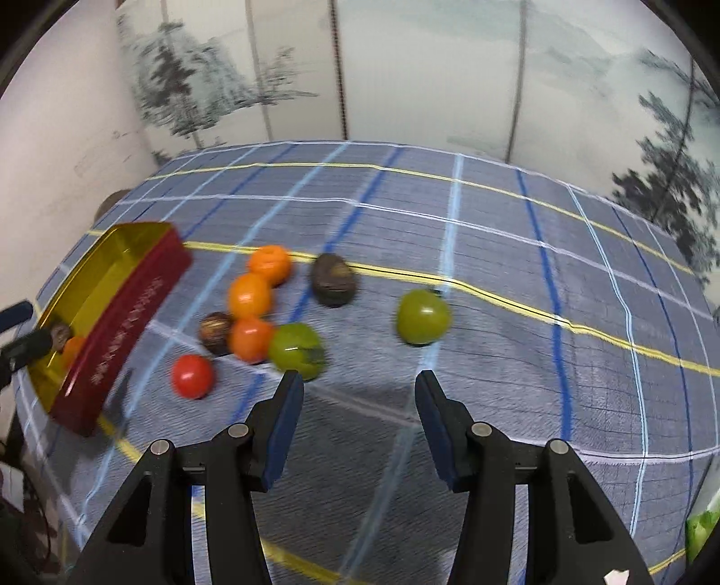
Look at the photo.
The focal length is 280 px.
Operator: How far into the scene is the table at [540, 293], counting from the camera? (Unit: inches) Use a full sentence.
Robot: The distance between the lens and the table at [540, 293] is 8.0 in.
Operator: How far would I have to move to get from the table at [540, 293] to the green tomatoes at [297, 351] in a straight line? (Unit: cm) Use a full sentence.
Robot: The distance of the table at [540, 293] from the green tomatoes at [297, 351] is about 20.5 cm.
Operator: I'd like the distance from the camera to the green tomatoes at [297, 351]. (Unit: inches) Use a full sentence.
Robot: The camera is separated from the green tomatoes at [297, 351] by 6.0 in.
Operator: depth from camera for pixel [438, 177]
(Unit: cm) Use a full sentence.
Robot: Pixel [438, 177] lies at roughly 34.2 cm from the camera.
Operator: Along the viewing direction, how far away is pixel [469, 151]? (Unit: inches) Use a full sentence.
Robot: The camera sees pixel [469, 151] at a depth of 26.0 in.
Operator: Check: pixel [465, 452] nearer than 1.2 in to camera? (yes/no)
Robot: No
